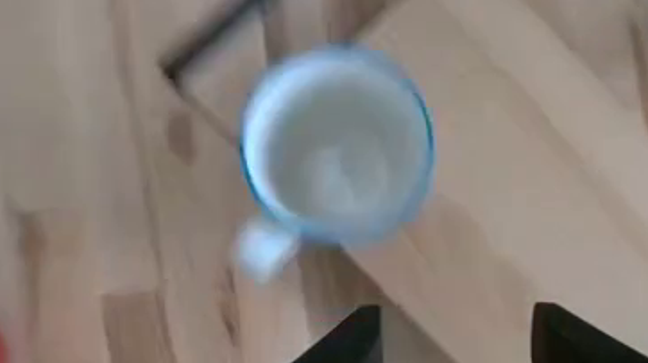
The width of the white mug located at (335, 142) is 85 mm.
Measured from the camera, the white mug located at (335, 142) is 263 mm away.
